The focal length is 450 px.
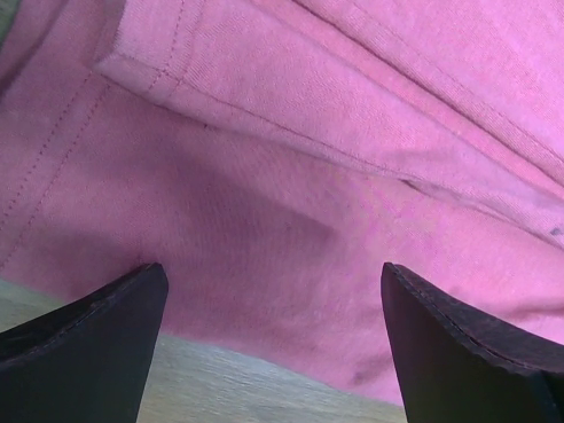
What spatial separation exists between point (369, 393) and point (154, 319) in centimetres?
10.6

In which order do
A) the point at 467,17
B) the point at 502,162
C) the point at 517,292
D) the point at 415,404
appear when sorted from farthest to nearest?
1. the point at 517,292
2. the point at 502,162
3. the point at 467,17
4. the point at 415,404

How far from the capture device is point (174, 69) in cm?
12.4

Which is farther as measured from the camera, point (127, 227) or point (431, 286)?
point (127, 227)

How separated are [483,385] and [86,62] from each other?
130 millimetres

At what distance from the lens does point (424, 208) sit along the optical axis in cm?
17.8

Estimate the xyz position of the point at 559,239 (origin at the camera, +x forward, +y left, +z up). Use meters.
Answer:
(0.181, -0.114, -0.011)

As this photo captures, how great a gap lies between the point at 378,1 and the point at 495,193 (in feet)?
0.265

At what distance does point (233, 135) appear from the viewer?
149 millimetres

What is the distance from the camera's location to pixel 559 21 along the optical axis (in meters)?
0.175

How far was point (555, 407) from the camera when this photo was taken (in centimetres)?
5.3

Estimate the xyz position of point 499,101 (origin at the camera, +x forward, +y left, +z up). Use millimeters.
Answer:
(176, -86, 43)

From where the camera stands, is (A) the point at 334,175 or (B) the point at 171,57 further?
(A) the point at 334,175

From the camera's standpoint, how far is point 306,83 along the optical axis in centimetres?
14.1

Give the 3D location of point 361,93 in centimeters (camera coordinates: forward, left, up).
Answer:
(15.0, -2.6, 3.9)

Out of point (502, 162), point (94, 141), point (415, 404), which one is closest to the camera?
point (415, 404)

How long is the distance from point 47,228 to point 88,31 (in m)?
0.060

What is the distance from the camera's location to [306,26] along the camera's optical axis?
0.148 m

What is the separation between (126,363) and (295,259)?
0.072 meters

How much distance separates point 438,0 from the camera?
158 mm

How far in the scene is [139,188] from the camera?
0.476ft

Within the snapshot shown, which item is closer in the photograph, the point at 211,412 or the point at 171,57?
the point at 171,57

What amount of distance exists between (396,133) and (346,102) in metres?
0.022
